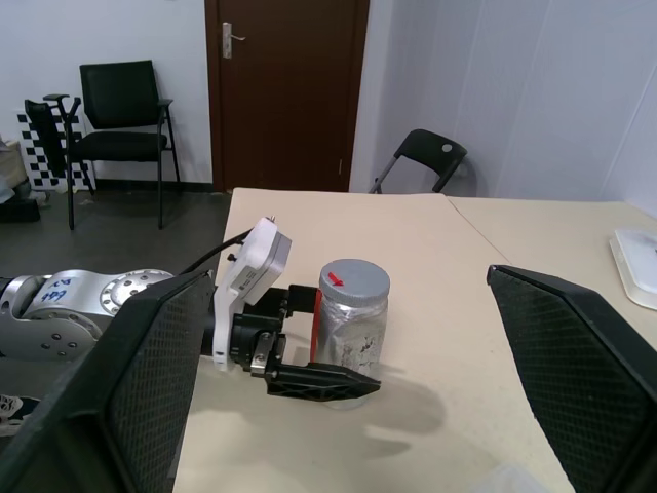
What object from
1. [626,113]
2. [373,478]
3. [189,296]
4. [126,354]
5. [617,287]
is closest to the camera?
[126,354]

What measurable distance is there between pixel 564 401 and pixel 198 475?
25.3 cm

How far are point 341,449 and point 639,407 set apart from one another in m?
0.261

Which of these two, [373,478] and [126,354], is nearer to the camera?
[126,354]

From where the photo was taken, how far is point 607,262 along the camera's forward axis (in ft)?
1.954

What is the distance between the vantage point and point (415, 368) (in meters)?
0.364

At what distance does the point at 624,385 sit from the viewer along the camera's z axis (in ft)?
0.194

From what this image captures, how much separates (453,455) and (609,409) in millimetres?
264

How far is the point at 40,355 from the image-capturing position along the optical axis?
0.282 metres

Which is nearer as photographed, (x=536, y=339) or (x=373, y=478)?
(x=536, y=339)

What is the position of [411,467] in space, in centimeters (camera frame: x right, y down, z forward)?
(6.2, 15.5, 27.7)

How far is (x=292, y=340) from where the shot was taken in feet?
1.243

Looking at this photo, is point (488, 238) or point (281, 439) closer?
point (281, 439)

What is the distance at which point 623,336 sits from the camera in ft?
0.212

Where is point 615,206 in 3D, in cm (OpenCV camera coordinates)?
(61.3, -7.5, 83.6)

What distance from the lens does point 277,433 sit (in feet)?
0.958

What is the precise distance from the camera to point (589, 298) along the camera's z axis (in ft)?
0.238

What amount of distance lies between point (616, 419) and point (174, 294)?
3.08 inches

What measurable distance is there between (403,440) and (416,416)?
2.6 centimetres

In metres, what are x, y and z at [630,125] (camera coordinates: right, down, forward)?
(0.667, -0.251, 0.864)

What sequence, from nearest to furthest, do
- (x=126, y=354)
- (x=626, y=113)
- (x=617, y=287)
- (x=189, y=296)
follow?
(x=126, y=354)
(x=189, y=296)
(x=617, y=287)
(x=626, y=113)

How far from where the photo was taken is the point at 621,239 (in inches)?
24.06

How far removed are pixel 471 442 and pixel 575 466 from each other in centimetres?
26.3
